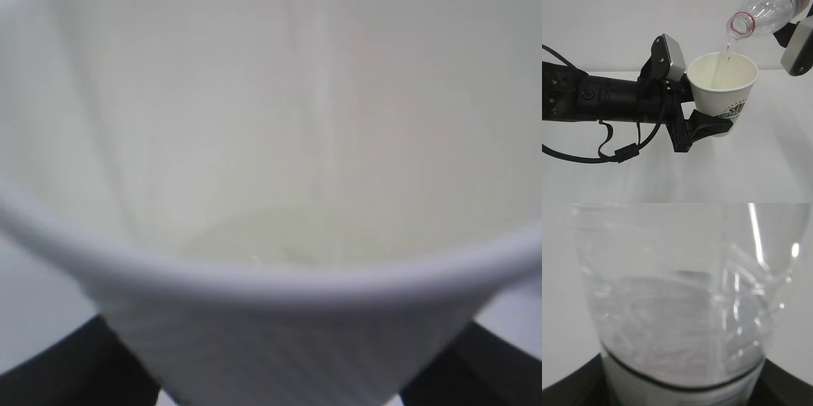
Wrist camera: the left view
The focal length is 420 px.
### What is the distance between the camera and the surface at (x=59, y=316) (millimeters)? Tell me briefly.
Approximately 356 millimeters.

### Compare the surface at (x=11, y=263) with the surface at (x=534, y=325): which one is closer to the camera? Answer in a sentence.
The closer one is the surface at (x=534, y=325).

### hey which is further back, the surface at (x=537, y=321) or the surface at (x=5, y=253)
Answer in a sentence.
It would be the surface at (x=5, y=253).

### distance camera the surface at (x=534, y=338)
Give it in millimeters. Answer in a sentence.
Its depth is about 313 millimeters.

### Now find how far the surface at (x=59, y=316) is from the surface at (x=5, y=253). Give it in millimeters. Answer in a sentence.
The distance is about 108 millimeters.

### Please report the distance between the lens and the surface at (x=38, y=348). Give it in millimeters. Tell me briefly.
334 millimeters.

